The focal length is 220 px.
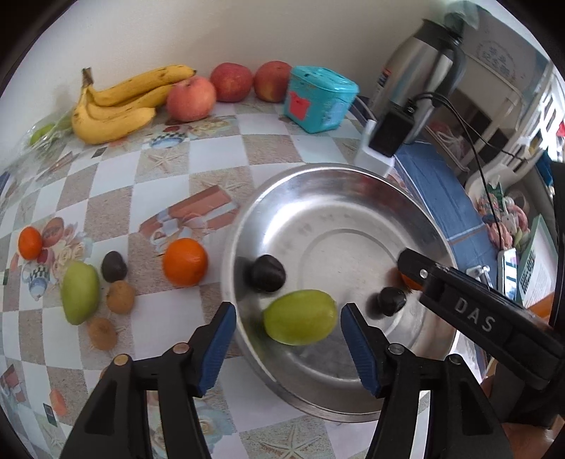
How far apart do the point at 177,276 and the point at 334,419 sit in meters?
0.143

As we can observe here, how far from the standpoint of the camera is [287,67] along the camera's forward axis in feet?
0.862

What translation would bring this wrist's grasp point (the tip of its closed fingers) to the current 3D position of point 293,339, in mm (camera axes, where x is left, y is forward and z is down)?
(-5, 0, 23)

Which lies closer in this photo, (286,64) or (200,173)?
(200,173)

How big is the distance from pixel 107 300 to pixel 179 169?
152 mm

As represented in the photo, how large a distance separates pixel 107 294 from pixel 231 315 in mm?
109

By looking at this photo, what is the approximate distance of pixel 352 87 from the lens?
0.221m

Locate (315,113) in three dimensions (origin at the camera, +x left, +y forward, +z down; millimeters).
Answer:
(-38, 244, -178)

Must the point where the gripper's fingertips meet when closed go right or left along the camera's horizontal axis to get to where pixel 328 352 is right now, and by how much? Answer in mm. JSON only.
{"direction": "right", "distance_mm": 34}

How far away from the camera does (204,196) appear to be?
0.643 ft

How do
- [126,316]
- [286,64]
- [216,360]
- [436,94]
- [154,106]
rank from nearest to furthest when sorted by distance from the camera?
[216,360] → [126,316] → [436,94] → [154,106] → [286,64]

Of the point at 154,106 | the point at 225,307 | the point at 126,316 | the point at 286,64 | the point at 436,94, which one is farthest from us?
the point at 286,64

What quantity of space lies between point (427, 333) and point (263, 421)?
0.563ft

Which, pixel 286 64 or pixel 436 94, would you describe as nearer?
pixel 436 94

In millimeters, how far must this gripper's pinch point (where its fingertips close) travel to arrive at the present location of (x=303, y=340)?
27

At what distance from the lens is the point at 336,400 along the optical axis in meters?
0.121

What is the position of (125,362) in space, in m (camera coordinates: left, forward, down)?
(0.062, 0.058, 0.044)

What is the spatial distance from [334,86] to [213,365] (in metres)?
0.294

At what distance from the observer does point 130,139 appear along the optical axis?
0.214m

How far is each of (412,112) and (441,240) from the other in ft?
0.496

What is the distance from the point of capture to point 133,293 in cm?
13.6

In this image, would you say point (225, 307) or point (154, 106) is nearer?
point (225, 307)

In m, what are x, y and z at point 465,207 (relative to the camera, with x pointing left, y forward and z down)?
(-0.335, 0.298, -0.076)

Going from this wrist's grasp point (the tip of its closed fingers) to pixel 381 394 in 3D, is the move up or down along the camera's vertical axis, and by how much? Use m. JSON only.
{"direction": "down", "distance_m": 0.017}

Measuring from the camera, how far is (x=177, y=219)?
18.0 cm

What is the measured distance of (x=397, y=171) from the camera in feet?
0.923

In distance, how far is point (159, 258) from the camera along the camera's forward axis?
0.162 m
